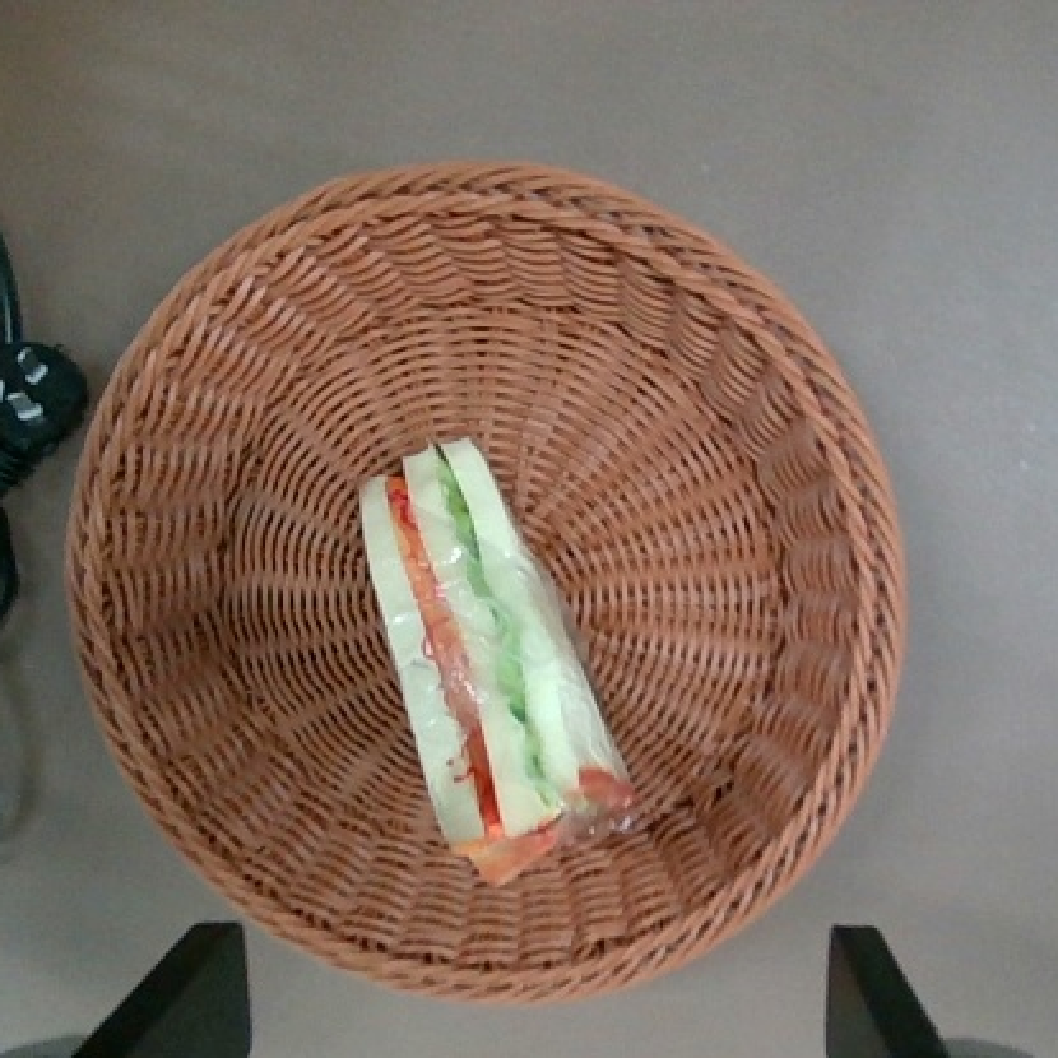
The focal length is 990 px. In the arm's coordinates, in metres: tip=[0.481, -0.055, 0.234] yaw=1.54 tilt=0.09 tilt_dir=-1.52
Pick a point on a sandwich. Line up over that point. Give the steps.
Sandwich: pixel (480, 664)
Going straight down, the gripper lands at: (636, 664)
Error right in the image ~ -0.043 m
Error up in the image ~ 0.017 m
Image right, in the arm's axes = (cos(yaw), sin(yaw)) = (cos(1.54), sin(1.54)) = (0.031, 1.000)
Image up, in the arm's axes = (-sin(yaw), cos(yaw)) = (-1.000, 0.031)
Move = error right * image right + error up * image up = -0.043 * (0.031, 1.000) + 0.017 * (-1.000, 0.031) = (-0.018, -0.042) m
Target = tip + move = (0.481, -0.055) + (-0.018, -0.042) = (0.463, -0.097) m
Distance to move = sqrt((-0.018)**2 + (-0.042)**2) = 0.046 m
Lined up already (within 0.02 m)? 0.046 >= 0.02, so no
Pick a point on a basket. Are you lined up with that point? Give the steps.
Basket: pixel (740, 383)
Going straight down, the gripper lands at: (636, 664)
Error right in the image ~ 0.037 m
Error up in the image ~ 0.102 m
Image right, in the arm's axes = (cos(yaw), sin(yaw)) = (cos(1.54), sin(1.54)) = (0.031, 1.000)
Image up, in the arm's axes = (-sin(yaw), cos(yaw)) = (-1.000, 0.031)
Move = error right * image right + error up * image up = 0.037 * (0.031, 1.000) + 0.102 * (-1.000, 0.031) = (-0.101, 0.040) m
Target = tip + move = (0.481, -0.055) + (-0.101, 0.040) = (0.380, -0.015) m
Distance to move = sqrt((-0.101)**2 + 0.040**2) = 0.109 m
Lined up (within 0.02 m)? 0.109 >= 0.02, so no
